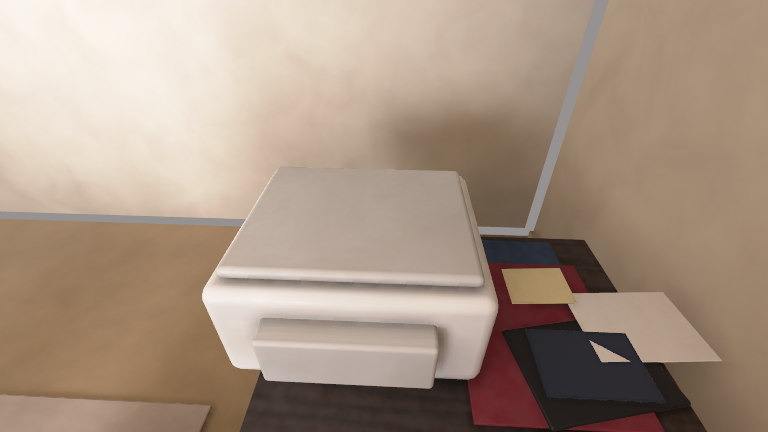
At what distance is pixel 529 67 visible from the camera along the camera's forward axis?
189.3 centimetres

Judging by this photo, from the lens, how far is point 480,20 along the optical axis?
177.3 centimetres

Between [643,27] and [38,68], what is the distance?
3078 mm

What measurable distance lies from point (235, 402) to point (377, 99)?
169.2 centimetres

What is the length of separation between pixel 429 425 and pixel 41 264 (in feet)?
8.880

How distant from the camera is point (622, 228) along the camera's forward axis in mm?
1437

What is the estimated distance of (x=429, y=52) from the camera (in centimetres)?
187.3

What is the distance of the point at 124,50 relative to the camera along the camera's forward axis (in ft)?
6.370

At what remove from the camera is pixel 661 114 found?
124.2 cm

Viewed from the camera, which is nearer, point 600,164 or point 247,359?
point 247,359

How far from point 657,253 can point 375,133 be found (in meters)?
1.518

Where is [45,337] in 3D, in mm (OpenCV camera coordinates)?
(-1734, 622, 1791)

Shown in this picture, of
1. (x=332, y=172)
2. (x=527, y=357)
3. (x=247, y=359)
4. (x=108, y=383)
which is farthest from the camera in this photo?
(x=108, y=383)

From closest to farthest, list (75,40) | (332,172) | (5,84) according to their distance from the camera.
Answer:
(332,172) < (75,40) < (5,84)

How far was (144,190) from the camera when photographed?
249.9 centimetres

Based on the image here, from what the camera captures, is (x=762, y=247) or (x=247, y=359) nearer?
(x=247, y=359)

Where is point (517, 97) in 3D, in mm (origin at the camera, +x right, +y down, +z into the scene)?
(760, -674, 1989)

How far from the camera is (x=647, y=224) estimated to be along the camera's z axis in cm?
129.5

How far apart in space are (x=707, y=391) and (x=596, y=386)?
532 millimetres

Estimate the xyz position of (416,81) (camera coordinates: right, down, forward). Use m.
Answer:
(0.183, -0.756, 1.964)

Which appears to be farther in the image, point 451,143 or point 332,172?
point 451,143

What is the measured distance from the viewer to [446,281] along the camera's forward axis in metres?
0.681

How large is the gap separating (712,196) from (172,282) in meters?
2.520
